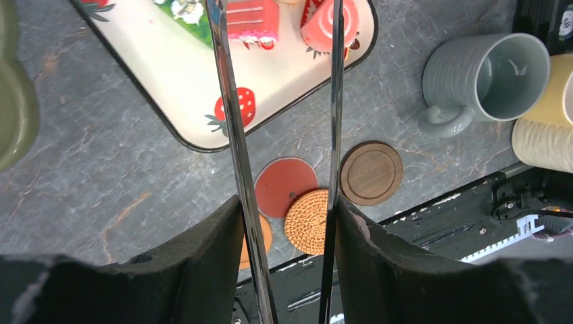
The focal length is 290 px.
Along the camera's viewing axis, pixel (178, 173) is 0.35 m out.
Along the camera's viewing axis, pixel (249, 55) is 0.33 m out.
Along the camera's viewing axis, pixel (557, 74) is 0.31 m out.
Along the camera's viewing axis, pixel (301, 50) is 0.34 m out.
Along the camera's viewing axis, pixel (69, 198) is 0.34 m out.
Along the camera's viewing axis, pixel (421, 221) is 0.43 m out.
